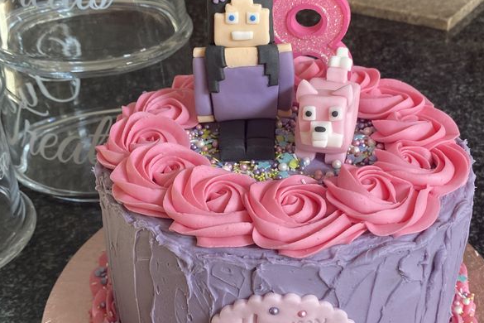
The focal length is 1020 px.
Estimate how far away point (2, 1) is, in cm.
67.8
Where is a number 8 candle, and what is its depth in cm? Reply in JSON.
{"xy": [324, 10], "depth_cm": 57.8}
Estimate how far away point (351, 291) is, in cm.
49.7
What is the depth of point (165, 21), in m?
0.74
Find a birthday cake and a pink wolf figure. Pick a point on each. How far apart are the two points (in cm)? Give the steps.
Birthday cake: pixel (281, 240), depth ≈ 49.0 cm
Pink wolf figure: pixel (328, 112), depth ≈ 53.2 cm
Offset across the image ≈ 6.9 cm
Depth offset = 53.2 − 49.0 = 4.2 cm
Total distance = √(offset across the image² + depth offset²) = √(6.9² + 4.2²) = 8.1 cm
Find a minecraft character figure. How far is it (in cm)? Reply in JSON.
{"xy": [242, 67], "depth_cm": 54.7}
